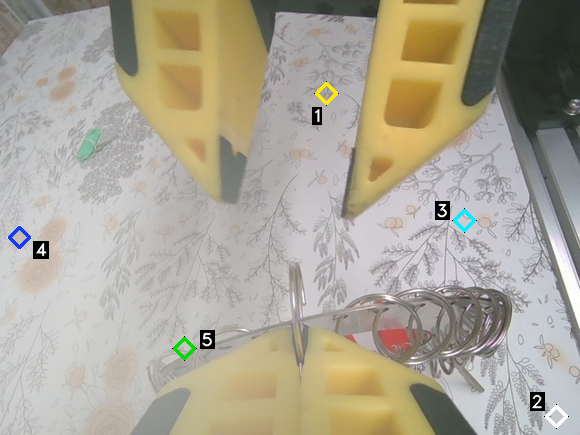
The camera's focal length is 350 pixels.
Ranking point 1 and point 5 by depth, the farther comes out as point 1.
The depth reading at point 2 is 201mm.
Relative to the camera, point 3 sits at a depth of 272mm.
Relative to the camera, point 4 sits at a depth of 360mm.
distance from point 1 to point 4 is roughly 353mm
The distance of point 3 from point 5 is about 236mm.
